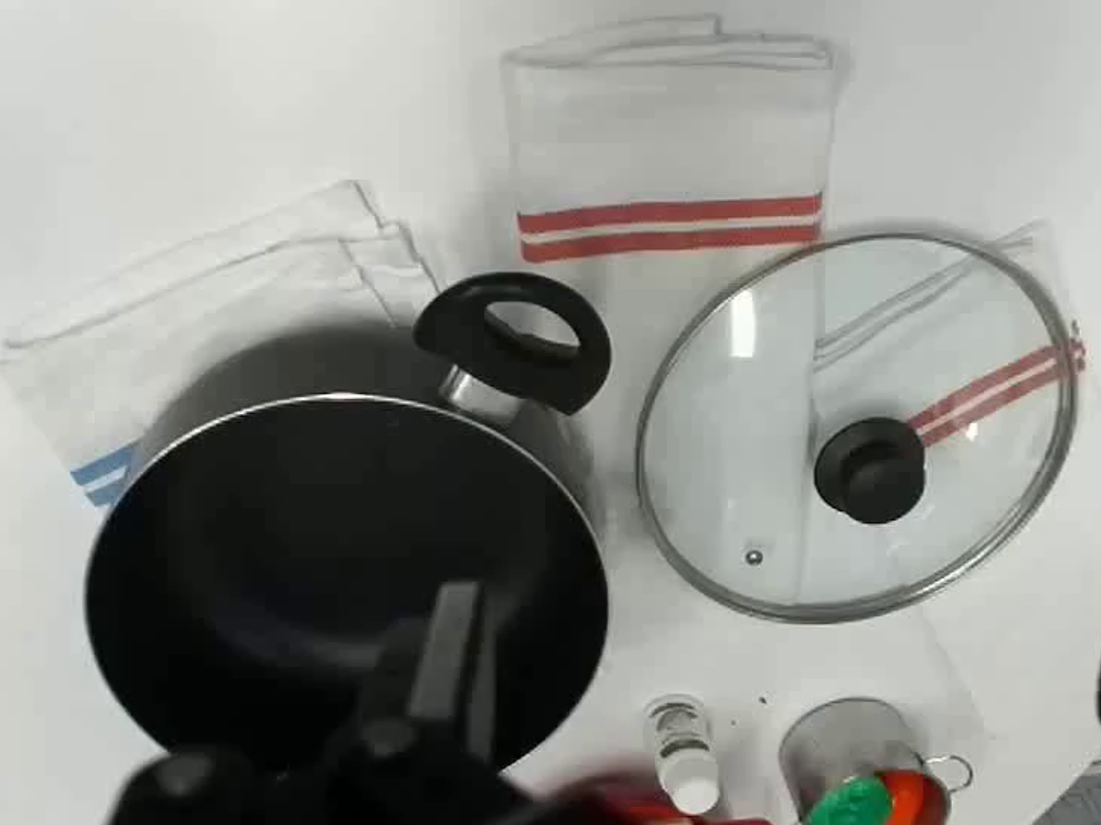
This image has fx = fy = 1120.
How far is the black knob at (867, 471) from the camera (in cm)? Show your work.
Real size: about 5.6 cm
Edge pixels: (815, 471), (923, 471)
Size in pixels = 923 - 815 = 108 px
Distance = focal length * real size / size in pixels = 1120 * 5.6 / 108 = 58.1 cm
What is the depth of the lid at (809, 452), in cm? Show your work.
Real size: about 25.3 cm
Edge pixels: (657, 537), (1059, 313)
Size in pixels = sqrt((1059 - 657)^2 + (537 - 313)^2) = 460 px
Distance = focal length * real size / size in pixels = 1120 * 25.3 / 460 = 61.6 cm
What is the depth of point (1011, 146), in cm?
55.8
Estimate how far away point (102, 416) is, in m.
0.568
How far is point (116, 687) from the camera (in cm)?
54.3
